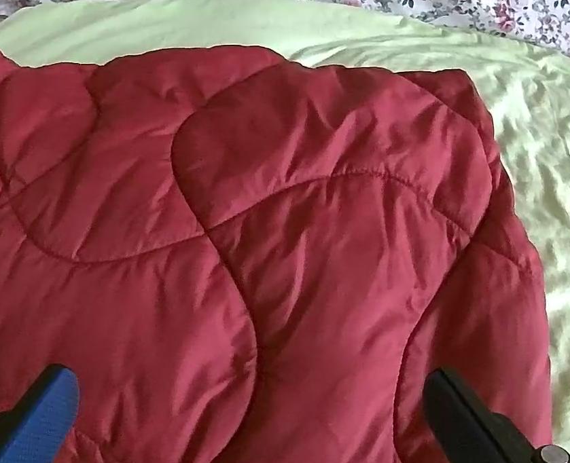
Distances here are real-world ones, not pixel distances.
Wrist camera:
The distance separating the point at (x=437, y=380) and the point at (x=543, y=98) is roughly 0.49 meters.
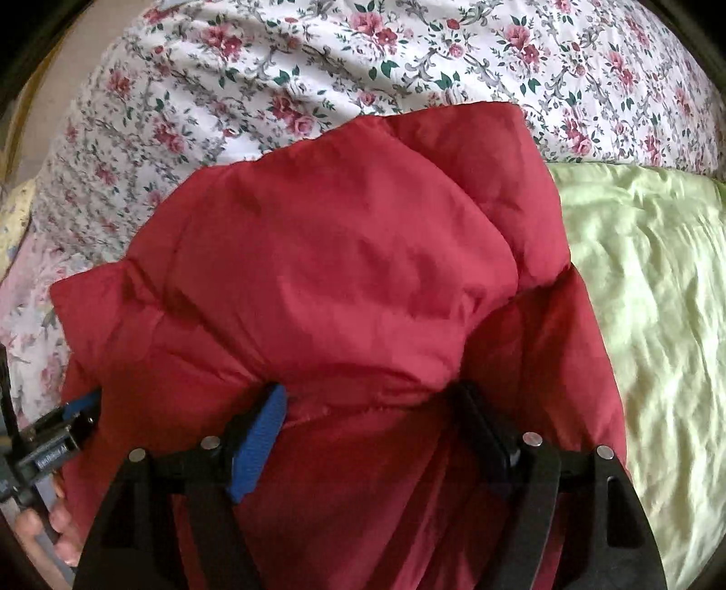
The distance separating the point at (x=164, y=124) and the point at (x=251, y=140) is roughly 0.11 meters.
